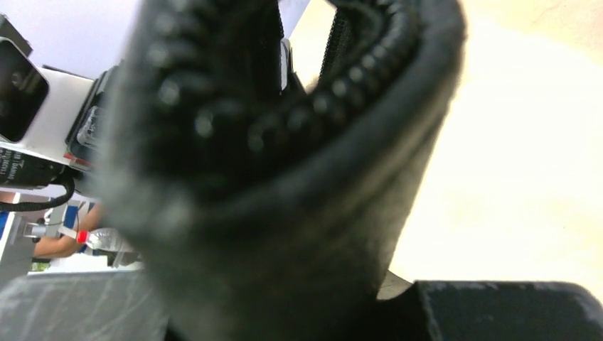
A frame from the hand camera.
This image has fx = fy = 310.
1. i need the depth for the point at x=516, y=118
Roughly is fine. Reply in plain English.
The depth at the point at x=516, y=118 is 31 centimetres.
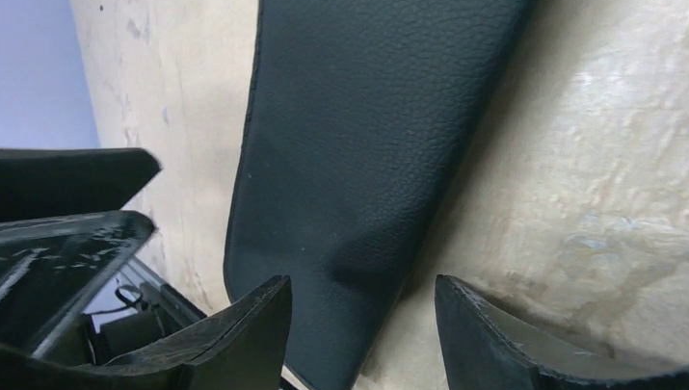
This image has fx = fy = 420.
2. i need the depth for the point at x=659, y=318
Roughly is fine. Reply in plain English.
The depth at the point at x=659, y=318 is 10 centimetres.
